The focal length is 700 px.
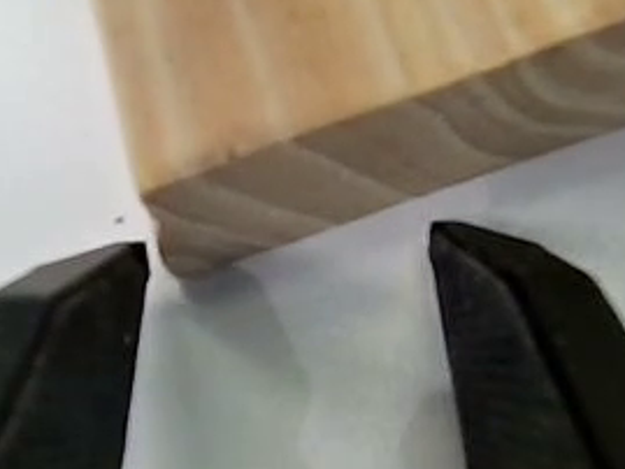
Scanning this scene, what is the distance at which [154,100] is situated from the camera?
88 mm

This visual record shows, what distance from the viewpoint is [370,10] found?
0.089 metres

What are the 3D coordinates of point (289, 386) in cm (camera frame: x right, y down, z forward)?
(-0.3, 2.1, 9.8)

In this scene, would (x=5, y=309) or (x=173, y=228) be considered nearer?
(x=5, y=309)

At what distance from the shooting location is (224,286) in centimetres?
10.5

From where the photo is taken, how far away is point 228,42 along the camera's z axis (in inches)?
3.51

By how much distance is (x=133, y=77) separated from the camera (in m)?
0.089

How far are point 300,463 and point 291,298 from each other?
0.077 ft

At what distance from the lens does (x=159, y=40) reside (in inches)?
3.55

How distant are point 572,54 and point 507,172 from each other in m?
0.021

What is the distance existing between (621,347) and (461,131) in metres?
0.039

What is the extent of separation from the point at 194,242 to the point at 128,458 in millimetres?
31

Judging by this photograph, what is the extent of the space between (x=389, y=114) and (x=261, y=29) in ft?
0.065

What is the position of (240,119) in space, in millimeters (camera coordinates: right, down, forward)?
(-9, -14, 86)

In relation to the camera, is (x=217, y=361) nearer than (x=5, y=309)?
No

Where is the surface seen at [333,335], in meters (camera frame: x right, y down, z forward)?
(0.003, 0.014, 0.101)

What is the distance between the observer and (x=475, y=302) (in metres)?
0.083

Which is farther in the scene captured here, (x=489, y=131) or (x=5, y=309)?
(x=489, y=131)

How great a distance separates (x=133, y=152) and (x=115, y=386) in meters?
0.029

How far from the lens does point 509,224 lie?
0.343ft

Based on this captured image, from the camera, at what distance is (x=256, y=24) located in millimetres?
90
